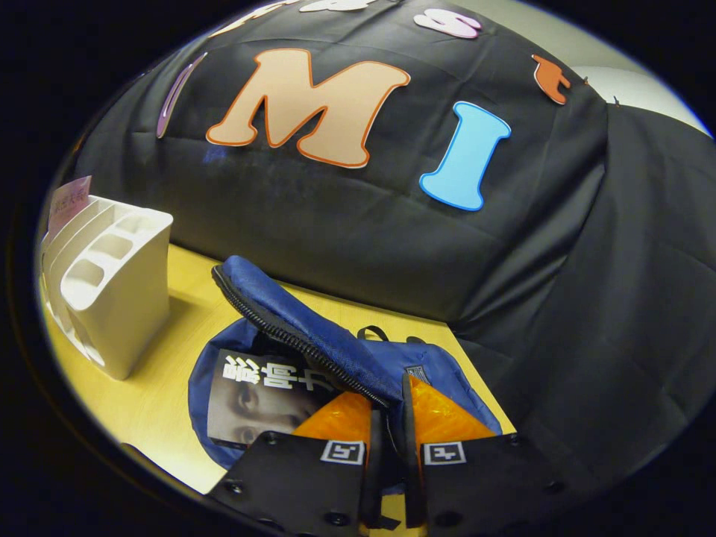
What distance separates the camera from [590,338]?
467mm

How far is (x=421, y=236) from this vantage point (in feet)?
1.815

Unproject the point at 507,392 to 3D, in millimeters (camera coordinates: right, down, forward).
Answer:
(561, 558, 684)

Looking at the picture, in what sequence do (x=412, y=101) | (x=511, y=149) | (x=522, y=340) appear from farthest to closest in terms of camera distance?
(x=522, y=340), (x=511, y=149), (x=412, y=101)

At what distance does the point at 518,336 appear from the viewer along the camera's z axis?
2.220ft

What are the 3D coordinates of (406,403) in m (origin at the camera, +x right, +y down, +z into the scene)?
(0.021, 0.074, 0.098)

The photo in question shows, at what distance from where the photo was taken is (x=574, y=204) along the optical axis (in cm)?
51.8

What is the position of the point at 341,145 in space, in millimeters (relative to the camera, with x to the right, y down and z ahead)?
(-46, -300, 455)

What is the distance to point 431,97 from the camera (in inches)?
15.81

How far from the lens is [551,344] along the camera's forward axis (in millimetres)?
594

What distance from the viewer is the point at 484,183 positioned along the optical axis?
49.7cm

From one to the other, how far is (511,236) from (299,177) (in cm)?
56.8

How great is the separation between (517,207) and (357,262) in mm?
462

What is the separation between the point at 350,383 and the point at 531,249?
70.1 cm

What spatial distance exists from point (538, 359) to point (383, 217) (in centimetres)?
77.6

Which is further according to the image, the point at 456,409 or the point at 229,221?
the point at 229,221

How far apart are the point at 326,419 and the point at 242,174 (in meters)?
0.562

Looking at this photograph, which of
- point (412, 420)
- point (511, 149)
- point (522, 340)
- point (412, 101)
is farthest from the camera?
point (522, 340)

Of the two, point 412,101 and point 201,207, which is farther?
point 201,207

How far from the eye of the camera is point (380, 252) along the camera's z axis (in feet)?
1.870

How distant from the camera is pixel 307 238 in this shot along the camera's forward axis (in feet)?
1.811

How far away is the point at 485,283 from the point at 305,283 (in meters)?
0.497

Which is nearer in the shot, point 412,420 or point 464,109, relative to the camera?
point 412,420
